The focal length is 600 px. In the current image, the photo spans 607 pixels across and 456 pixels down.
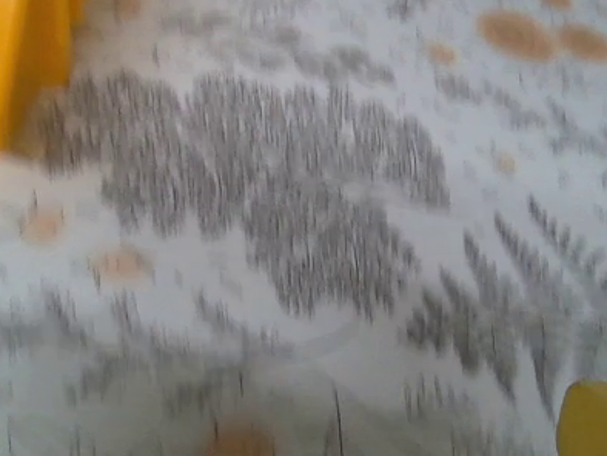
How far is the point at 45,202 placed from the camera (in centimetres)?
19.0

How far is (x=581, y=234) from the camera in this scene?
0.794 ft

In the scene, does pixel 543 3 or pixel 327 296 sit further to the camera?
pixel 543 3

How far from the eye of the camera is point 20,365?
16.1 cm

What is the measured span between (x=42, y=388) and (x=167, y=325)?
3.8cm

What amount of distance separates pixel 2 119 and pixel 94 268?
52mm

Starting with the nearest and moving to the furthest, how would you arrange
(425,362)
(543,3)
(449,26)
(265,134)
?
(425,362) < (265,134) < (449,26) < (543,3)

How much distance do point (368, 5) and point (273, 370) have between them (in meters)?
0.195

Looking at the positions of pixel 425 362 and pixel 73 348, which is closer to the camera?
pixel 73 348

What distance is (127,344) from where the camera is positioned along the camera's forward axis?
6.77 inches

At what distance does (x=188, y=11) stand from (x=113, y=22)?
0.034 m

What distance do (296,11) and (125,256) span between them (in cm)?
15.3

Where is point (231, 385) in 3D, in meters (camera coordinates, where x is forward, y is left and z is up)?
(0.174, 0.021, -0.045)

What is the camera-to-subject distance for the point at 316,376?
0.182m

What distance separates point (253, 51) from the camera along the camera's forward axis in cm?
25.5

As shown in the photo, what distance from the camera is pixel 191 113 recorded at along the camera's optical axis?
227 mm

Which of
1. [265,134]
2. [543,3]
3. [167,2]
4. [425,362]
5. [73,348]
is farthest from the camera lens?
[543,3]

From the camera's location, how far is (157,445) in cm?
16.0

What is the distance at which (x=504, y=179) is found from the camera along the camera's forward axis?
0.815ft

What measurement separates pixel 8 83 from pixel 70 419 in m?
0.093

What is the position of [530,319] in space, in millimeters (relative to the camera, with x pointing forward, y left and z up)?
(213, -77, -31)

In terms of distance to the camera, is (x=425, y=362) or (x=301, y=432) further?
(x=425, y=362)

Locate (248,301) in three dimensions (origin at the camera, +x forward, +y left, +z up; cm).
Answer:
(18.9, 1.7, -2.3)
